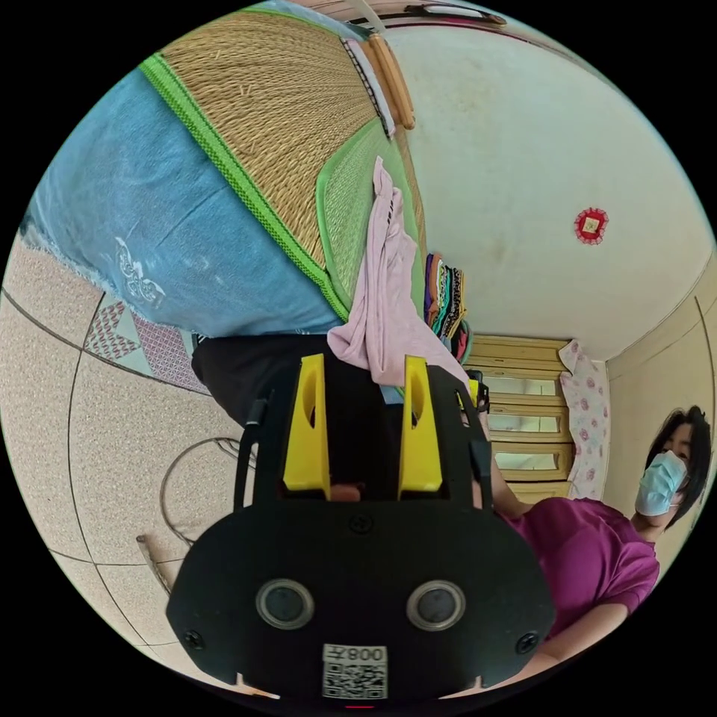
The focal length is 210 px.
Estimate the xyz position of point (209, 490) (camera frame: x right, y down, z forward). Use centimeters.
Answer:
(-64.2, 54.0, 66.3)

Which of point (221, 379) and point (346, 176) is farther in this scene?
point (221, 379)

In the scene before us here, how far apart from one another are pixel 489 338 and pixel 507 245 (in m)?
1.484

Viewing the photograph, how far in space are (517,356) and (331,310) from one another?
2.845 metres

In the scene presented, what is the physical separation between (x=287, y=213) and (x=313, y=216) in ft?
0.148

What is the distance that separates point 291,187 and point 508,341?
9.758ft

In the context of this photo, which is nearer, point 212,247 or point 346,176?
point 212,247

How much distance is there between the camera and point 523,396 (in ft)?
6.888

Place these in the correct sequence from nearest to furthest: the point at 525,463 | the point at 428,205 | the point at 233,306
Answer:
the point at 233,306 → the point at 428,205 → the point at 525,463

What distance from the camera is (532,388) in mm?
2085

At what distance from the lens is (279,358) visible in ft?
0.875

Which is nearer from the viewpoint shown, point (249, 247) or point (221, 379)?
point (249, 247)

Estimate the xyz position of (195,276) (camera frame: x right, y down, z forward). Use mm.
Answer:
(-154, -81, 151)

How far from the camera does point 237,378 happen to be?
28.6 centimetres

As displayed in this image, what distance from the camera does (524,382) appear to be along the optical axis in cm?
214.3

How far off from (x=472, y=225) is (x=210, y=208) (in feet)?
5.397

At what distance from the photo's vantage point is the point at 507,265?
1.393 meters

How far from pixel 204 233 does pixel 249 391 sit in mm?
209

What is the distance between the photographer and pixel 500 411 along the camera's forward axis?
2154 mm

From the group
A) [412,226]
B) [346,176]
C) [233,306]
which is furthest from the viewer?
[412,226]

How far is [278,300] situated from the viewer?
20.5 centimetres

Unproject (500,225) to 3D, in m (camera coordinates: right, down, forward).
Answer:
(0.981, -0.962, 1.075)

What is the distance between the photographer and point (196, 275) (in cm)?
15.0
